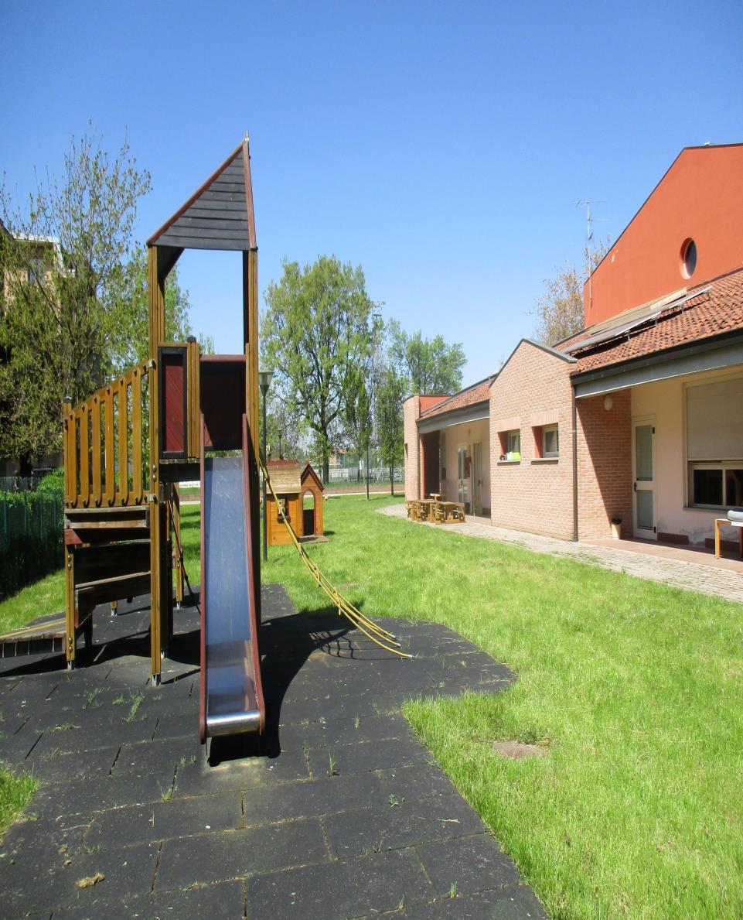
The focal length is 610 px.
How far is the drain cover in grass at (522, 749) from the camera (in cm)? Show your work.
Opposite edges: (493, 749), (544, 749)
True size ~ 30.7 cm
Apparent size = 544 - 493 = 51 px
Distance = focal length * true size / apparent size = 610 * 30.7 / 51 = 367.2 cm
